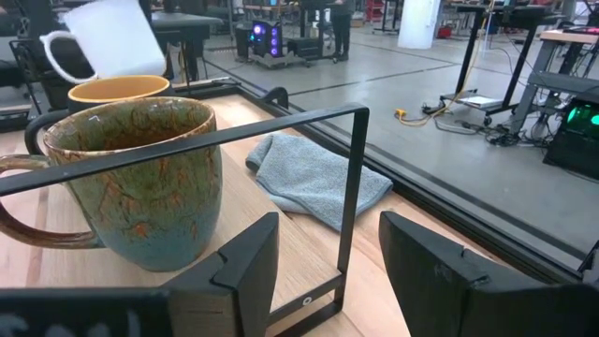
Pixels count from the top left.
**Could you work out the distance between point <353, 157> and point <359, 132> in cm?**
about 1.6 centimeters

**Could you work out the distance between point <535, 204> and point <330, 99> in cm?**
about 223.6 centimeters

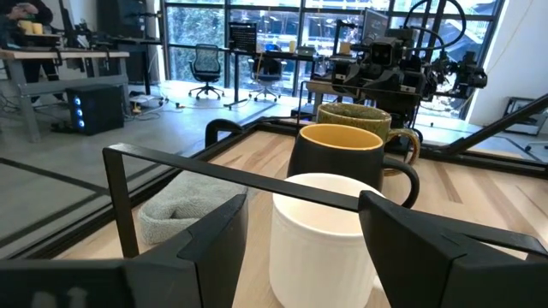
**Could you work out the distance between point <76, 153> and point <41, 169> in cm?**
about 40.8 centimeters

**Could you work out the distance between point <396, 181> and point <388, 254> in cm?**
about 52.4 centimeters

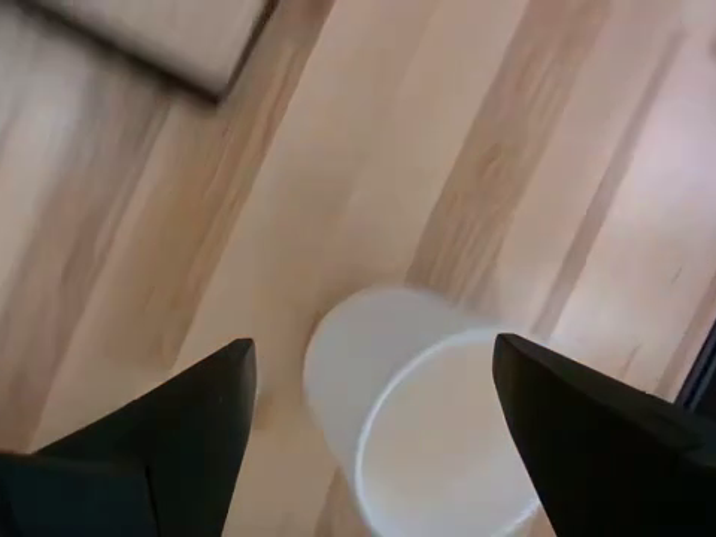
**Could you work out the distance between point <261, 120> and point <402, 303> in cm?**
about 10.5 centimeters

**Could you work out the distance between point <211, 470> and point <211, 93> in cm?**
about 16.6 centimeters

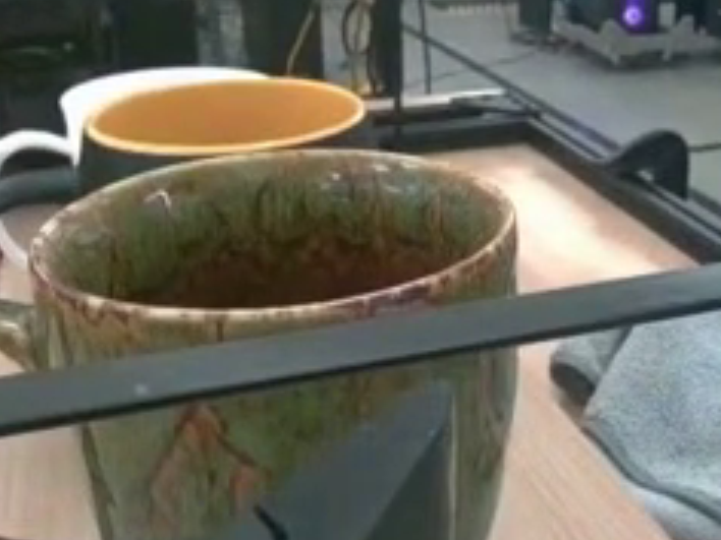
**Could you work out the distance between point <325, 535> and point <224, 132> in cm?**
about 27.5 centimeters

**Could you work out the distance between point <35, 193> and point <22, 440> in cm?**
about 8.6 centimeters

